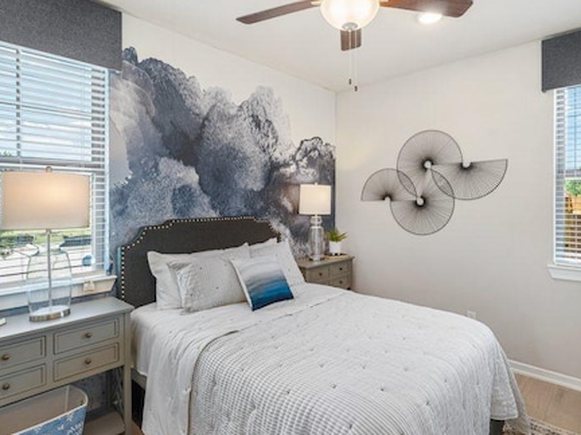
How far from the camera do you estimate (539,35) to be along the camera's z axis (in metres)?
2.54

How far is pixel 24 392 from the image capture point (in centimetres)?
191

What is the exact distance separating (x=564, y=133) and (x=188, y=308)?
9.87ft

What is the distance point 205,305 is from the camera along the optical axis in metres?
2.39

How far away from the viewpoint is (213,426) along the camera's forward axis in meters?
1.73

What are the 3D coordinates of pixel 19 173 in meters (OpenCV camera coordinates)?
(-1.30, -0.22, 1.86)

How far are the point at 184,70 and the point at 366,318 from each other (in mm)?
2283

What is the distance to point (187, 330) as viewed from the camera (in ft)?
6.79

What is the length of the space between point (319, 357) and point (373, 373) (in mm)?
273

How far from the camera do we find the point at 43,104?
7.50 feet

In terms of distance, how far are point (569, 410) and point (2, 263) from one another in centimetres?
366

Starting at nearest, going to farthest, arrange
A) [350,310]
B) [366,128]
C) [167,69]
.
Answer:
[350,310] → [167,69] → [366,128]

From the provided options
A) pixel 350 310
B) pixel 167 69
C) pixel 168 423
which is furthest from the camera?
pixel 167 69

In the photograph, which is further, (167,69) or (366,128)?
(366,128)

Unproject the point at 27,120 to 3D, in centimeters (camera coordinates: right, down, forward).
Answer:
(-153, -58, 224)

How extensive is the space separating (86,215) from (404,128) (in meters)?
2.82

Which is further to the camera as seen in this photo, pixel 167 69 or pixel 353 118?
pixel 353 118

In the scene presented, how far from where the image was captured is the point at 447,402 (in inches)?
58.3

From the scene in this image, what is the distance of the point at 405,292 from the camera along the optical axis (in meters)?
3.59

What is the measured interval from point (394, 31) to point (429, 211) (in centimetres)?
164

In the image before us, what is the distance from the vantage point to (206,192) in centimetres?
306

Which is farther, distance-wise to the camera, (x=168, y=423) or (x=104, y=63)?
(x=104, y=63)

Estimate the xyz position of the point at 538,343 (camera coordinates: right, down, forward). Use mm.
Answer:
(1965, 986, 2778)
